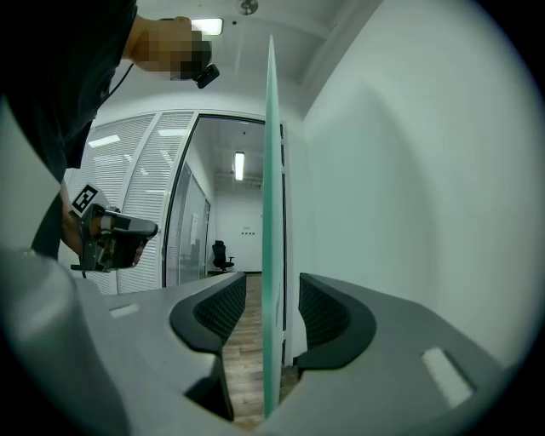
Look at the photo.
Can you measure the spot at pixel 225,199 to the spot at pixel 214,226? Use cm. ~84.1 cm
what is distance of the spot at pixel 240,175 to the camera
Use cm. ~270.6 cm
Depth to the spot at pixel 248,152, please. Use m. ~2.734 m
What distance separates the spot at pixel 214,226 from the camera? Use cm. ~338.4 cm
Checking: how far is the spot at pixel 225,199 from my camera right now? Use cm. ~365.9 cm
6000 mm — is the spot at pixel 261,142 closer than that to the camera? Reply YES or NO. YES
